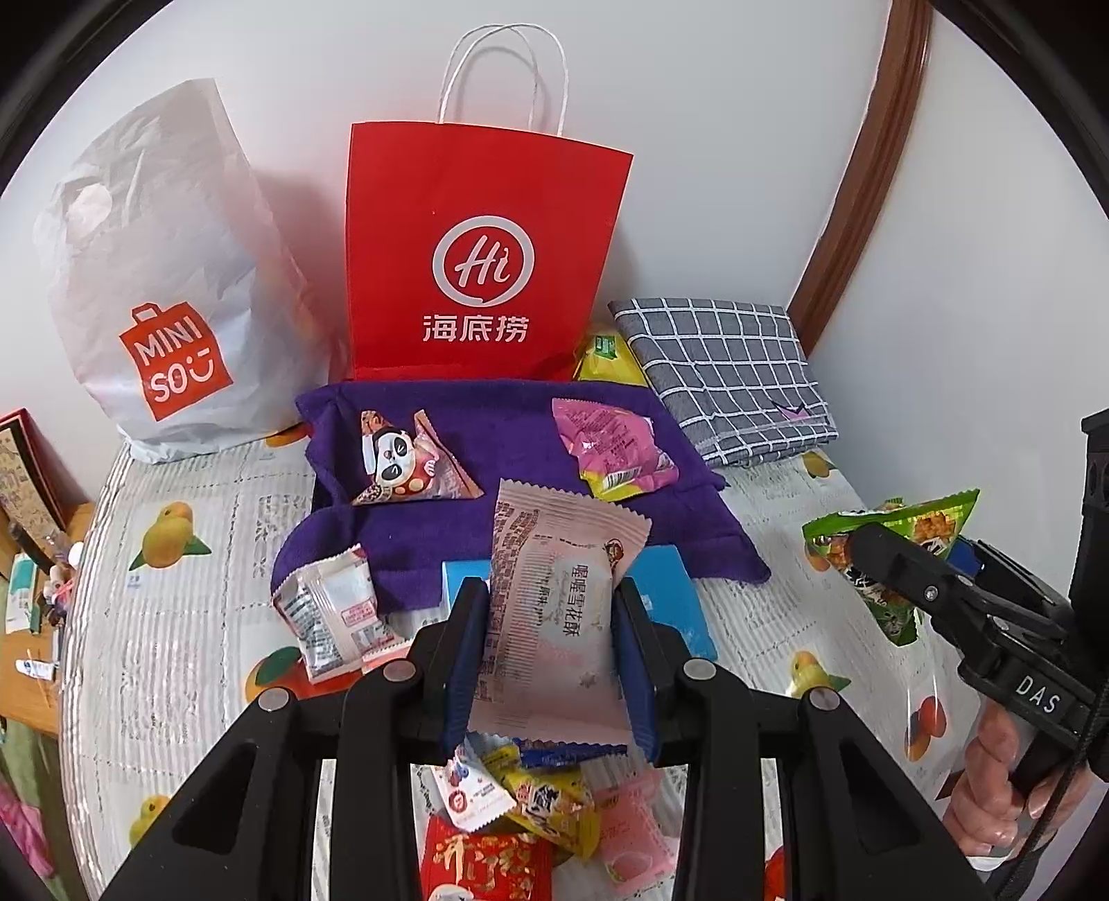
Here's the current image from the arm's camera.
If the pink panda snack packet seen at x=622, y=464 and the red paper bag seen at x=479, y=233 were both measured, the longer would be the red paper bag.
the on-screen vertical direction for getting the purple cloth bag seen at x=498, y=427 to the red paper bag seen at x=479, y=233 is up
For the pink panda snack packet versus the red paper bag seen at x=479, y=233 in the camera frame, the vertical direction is down.
